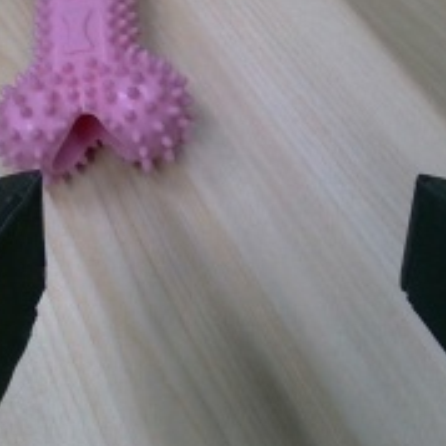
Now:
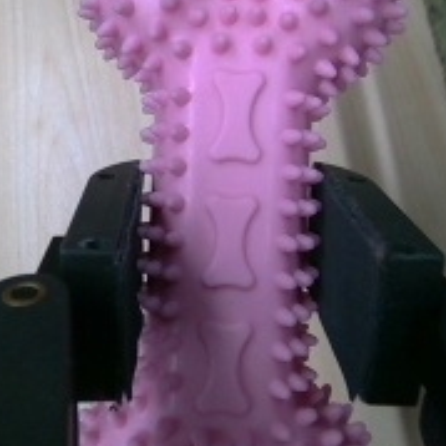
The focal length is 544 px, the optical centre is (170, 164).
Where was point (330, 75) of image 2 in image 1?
moved
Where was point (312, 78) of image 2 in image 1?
moved
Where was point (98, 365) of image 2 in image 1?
on the gripper
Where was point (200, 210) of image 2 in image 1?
moved
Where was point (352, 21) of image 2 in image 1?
moved
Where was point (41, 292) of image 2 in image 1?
on the gripper
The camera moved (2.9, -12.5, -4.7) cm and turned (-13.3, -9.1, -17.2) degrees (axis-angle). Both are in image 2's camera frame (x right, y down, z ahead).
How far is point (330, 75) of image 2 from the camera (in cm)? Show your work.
Match in image 1: it moved, so can't triangulate
Estimated depth ≈ 7.9 cm
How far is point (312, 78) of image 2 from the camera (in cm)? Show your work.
Match in image 1: it moved, so can't triangulate
Estimated depth ≈ 8.0 cm
